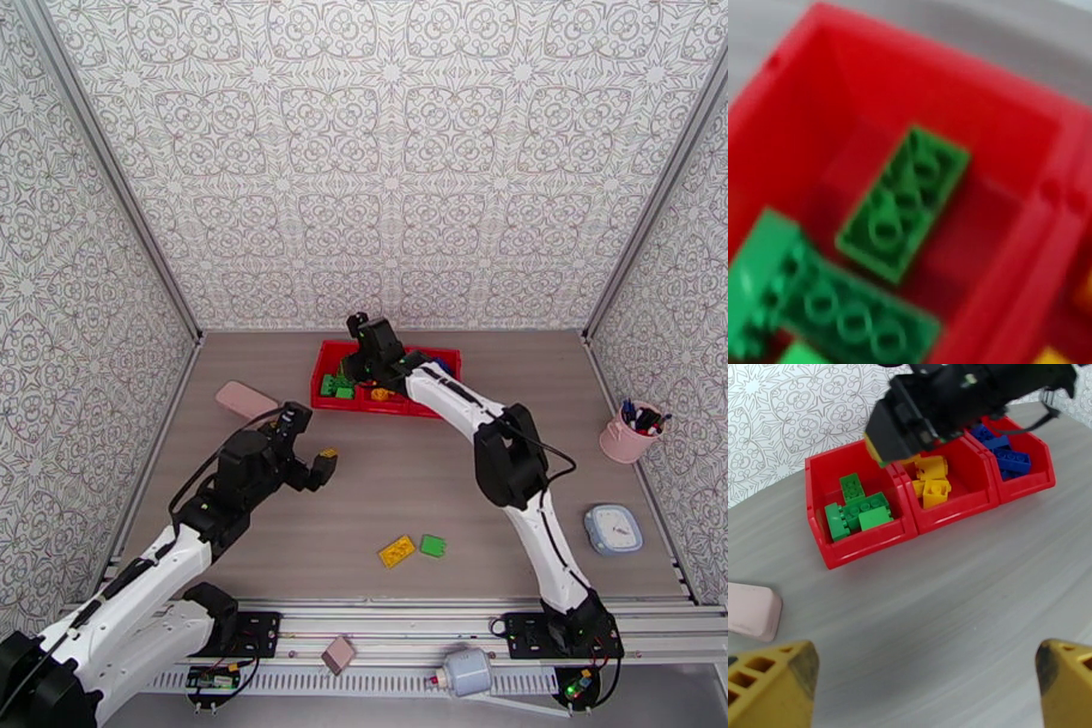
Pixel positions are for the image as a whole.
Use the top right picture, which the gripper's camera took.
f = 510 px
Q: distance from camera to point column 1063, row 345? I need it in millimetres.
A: approximately 203 mm
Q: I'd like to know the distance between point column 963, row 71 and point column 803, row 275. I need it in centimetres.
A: approximately 10.4 cm
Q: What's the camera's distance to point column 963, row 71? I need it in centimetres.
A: approximately 17.4 cm
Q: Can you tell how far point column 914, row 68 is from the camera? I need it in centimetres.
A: approximately 18.5 cm
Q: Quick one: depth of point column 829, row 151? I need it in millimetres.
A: approximately 243 mm
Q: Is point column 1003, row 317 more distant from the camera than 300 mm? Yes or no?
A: no
